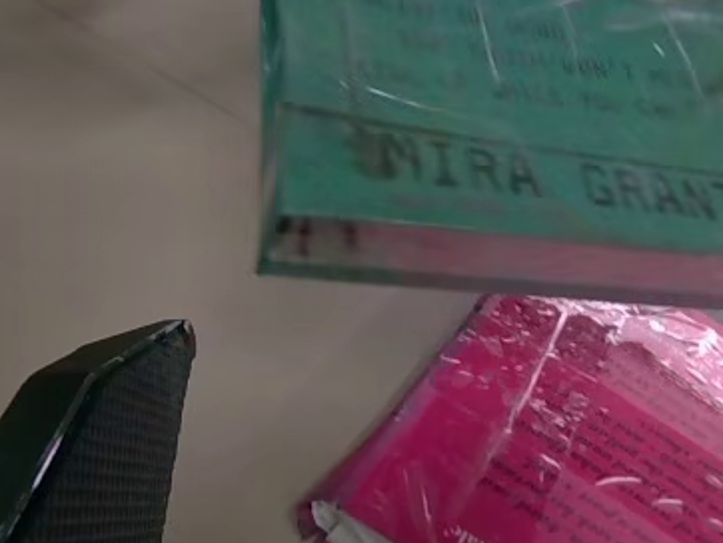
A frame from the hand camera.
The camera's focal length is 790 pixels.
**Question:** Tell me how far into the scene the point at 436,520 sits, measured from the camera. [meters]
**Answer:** Approx. 0.207 m

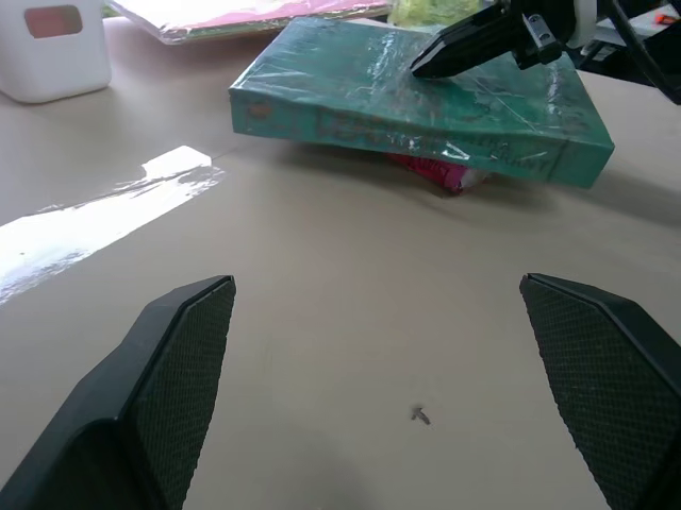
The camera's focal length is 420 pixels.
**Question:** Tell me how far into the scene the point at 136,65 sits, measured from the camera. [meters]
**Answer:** Approx. 0.417 m

